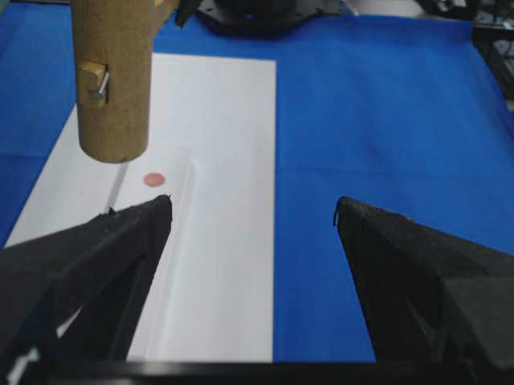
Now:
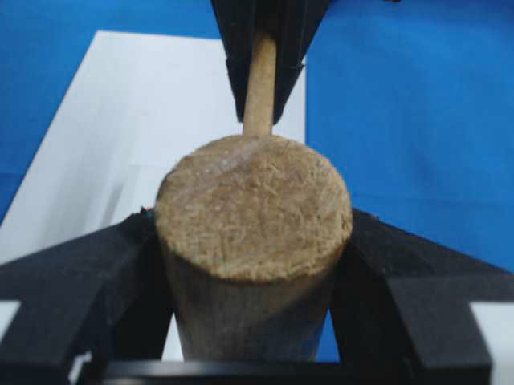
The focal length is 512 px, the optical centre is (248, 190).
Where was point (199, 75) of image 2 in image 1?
[188, 83]
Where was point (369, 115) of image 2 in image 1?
[328, 111]
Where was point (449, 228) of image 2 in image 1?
[391, 191]
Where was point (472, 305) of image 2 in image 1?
on the gripper
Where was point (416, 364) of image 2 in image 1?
on the gripper
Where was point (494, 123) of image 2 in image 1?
[430, 115]
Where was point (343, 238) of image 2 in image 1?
moved
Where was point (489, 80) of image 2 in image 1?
[427, 84]
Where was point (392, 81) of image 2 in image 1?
[347, 86]
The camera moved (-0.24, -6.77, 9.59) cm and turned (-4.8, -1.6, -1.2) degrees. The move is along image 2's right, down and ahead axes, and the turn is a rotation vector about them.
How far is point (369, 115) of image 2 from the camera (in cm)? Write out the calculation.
Match in image 1: (328, 111)
Lens distortion: small
Corrected for the turn = (328, 111) rotated by (4.8, 1.6, 1.2) degrees = (346, 68)
Disparity in y = 68 - 115 = -47 px
Pixels from centre = 68 - 190 = -122 px
Depth = (focal length * move down - pixels from centre * move ahead) / disparity = (512 * (-6.77) - (-122) * 9.59) / (-47) = (-3466.24 - (-1169.98)) / (-47) = -2296.26 / (-47) = 48.9 cm
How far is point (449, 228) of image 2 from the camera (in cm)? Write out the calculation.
Match in image 1: (391, 191)
Lens distortion: small
Corrected for the turn = (391, 191) rotated by (4.8, 1.6, 1.2) degrees = (407, 151)
Disparity in y = 151 - 228 = -77 px
Pixels from centre = 151 - 190 = -39 px
Depth = (focal length * move down - pixels from centre * move ahead) / disparity = (512 * (-6.77) - (-39) * 9.59) / (-77) = (-3466.24 - (-374.01)) / (-77) = -3092.23 / (-77) = 40.2 cm
